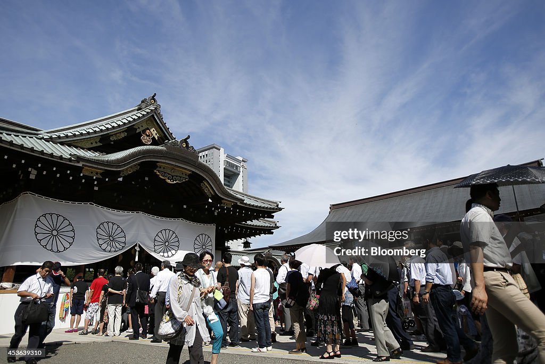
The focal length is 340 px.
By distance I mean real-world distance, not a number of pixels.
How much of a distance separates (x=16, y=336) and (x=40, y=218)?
443cm

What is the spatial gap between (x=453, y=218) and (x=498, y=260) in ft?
48.7

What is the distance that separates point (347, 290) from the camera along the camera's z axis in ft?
23.4

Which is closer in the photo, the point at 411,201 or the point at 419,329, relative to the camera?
the point at 419,329

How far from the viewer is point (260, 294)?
6316 mm

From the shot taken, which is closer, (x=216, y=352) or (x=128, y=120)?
(x=216, y=352)

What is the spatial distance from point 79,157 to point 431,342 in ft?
28.6

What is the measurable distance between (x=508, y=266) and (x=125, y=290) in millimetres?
8174

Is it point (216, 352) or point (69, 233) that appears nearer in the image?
point (216, 352)

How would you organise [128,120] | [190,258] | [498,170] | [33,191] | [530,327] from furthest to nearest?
[128,120]
[33,191]
[190,258]
[498,170]
[530,327]

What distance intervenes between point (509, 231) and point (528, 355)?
4.24 feet

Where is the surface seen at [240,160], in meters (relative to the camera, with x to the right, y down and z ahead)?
(-4.59, -3.16, 49.66)

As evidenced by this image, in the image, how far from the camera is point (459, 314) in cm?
658

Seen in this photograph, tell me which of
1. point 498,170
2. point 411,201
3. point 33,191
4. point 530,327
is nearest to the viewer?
point 530,327

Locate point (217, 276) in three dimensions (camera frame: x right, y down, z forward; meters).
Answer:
(-1.15, 1.96, 7.14)

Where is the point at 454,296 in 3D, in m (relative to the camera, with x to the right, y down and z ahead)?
(2.62, 1.65, 4.93)

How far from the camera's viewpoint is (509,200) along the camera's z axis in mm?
13906

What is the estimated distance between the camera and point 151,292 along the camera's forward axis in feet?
25.4

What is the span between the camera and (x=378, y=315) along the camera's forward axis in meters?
4.97

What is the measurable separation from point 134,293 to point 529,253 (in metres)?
7.61

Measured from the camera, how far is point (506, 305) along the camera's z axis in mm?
2518

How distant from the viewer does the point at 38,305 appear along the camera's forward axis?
529cm

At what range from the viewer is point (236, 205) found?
1286 centimetres
